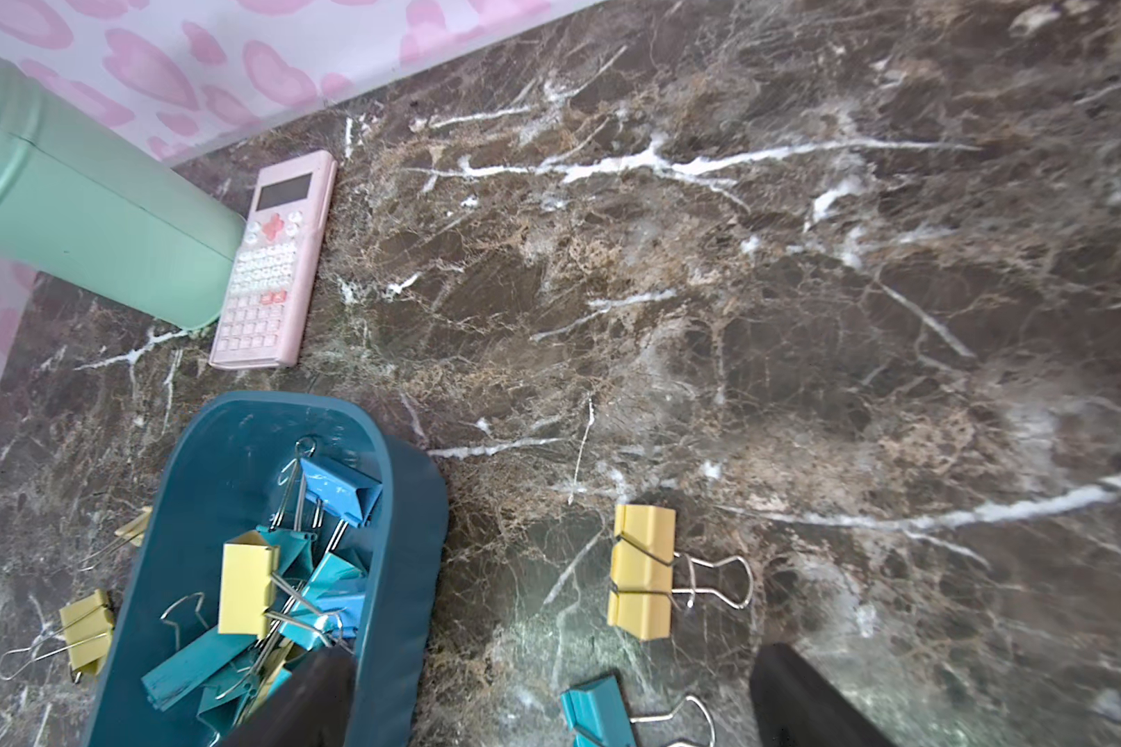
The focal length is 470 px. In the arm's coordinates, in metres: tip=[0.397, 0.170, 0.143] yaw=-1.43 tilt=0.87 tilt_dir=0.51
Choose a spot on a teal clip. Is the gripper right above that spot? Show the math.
Teal clip: at (604, 742)
Going straight down, the gripper lands at: (653, 628)
Offset right in the picture ≈ -0.022 m
Offset up in the picture ≈ -0.040 m
Picture right, in the arm's axes = (cos(yaw), sin(yaw)) = (cos(-1.43), sin(-1.43)) = (0.140, -0.990)
Picture up, in the arm's axes = (-sin(yaw), cos(yaw)) = (0.990, 0.140)
Move = offset right * picture right + offset up * picture up = -0.022 * (0.140, -0.990) + (-0.040) * (0.990, 0.140) = (-0.043, 0.016) m
New position = tip + move = (0.397, 0.170) + (-0.043, 0.016) = (0.354, 0.186) m
Length of the move = sqrt((-0.043)^2 + 0.016^2) = 0.046 m
Lined up (within 0.02 m)? 0.046 >= 0.02, so no
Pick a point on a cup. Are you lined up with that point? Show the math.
Cup: at (72, 200)
Going straight down, the gripper lands at: (653, 628)
Offset right in the picture ≈ -0.326 m
Offset up in the picture ≈ 0.226 m
Picture right, in the arm's axes = (cos(yaw), sin(yaw)) = (cos(-1.43), sin(-1.43)) = (0.140, -0.990)
Picture up, in the arm's axes = (-sin(yaw), cos(yaw)) = (0.990, 0.140)
Move = offset right * picture right + offset up * picture up = -0.326 * (0.140, -0.990) + 0.226 * (0.990, 0.140) = (0.178, 0.354) m
New position = tip + move = (0.397, 0.170) + (0.178, 0.354) = (0.575, 0.524) m
Length of the move = sqrt(0.178^2 + 0.354^2) = 0.396 m
Lined up (within 0.02 m)? 0.396 >= 0.02, so no
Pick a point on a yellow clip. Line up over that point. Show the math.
Yellow clip: at (642, 568)
Going straight down, the gripper lands at: (653, 628)
Offset right in the picture ≈ -0.002 m
Offset up in the picture ≈ 0.021 m
Picture right, in the arm's axes = (cos(yaw), sin(yaw)) = (cos(-1.43), sin(-1.43)) = (0.140, -0.990)
Picture up, in the arm's axes = (-sin(yaw), cos(yaw)) = (0.990, 0.140)
Move = offset right * picture right + offset up * picture up = -0.002 * (0.140, -0.990) + 0.021 * (0.990, 0.140) = (0.021, 0.005) m
New position = tip + move = (0.397, 0.170) + (0.021, 0.005) = (0.418, 0.175) m
Length of the move = sqrt(0.021^2 + 0.005^2) = 0.022 m
Lined up to begin with (within 0.02 m)? 0.022 >= 0.02, so no
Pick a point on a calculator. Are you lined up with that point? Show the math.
Calculator: at (274, 266)
Going straight down, the gripper lands at: (653, 628)
Offset right in the picture ≈ -0.265 m
Offset up in the picture ≈ 0.224 m
Picture right, in the arm's axes = (cos(yaw), sin(yaw)) = (cos(-1.43), sin(-1.43)) = (0.140, -0.990)
Picture up, in the arm's axes = (-sin(yaw), cos(yaw)) = (0.990, 0.140)
Move = offset right * picture right + offset up * picture up = -0.265 * (0.140, -0.990) + 0.224 * (0.990, 0.140) = (0.185, 0.294) m
New position = tip + move = (0.397, 0.170) + (0.185, 0.294) = (0.582, 0.464) m
Length of the move = sqrt(0.185^2 + 0.294^2) = 0.347 m
Lined up (within 0.02 m)? 0.347 >= 0.02, so no
